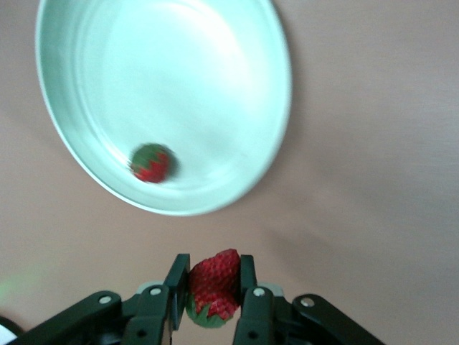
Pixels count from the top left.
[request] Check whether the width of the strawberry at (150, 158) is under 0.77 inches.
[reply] No.
